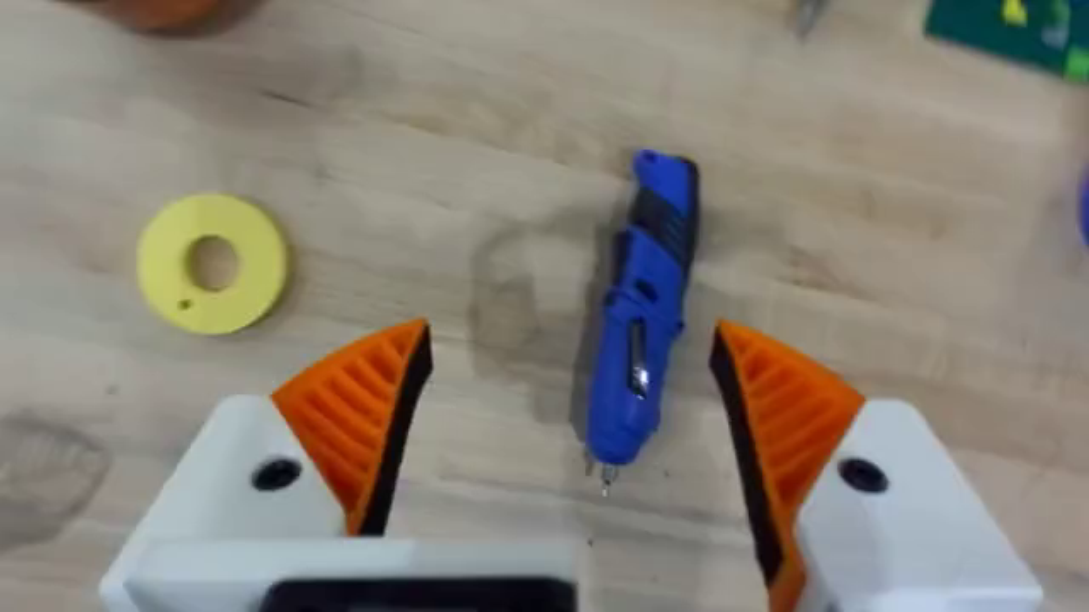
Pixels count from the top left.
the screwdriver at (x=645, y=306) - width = 4.9 cm
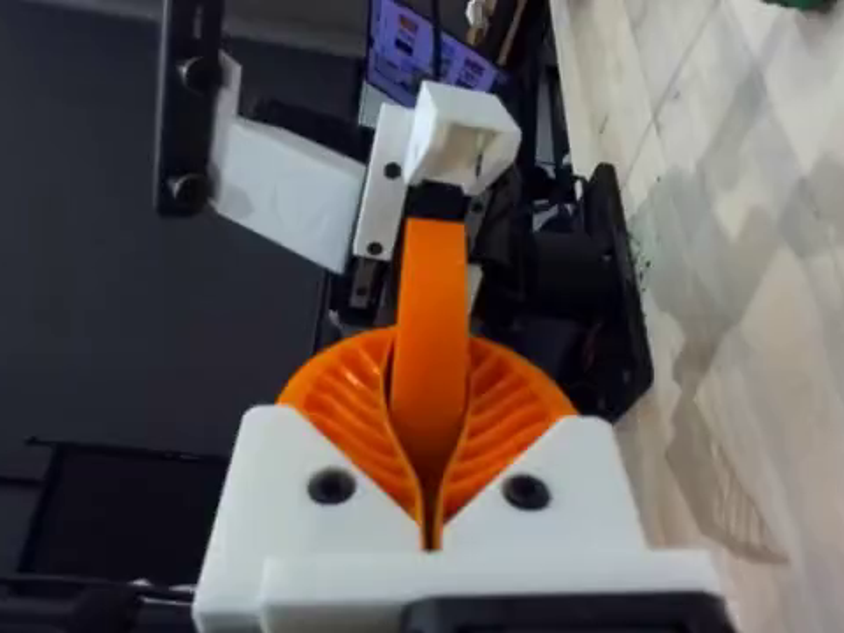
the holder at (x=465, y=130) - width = 4.5 cm
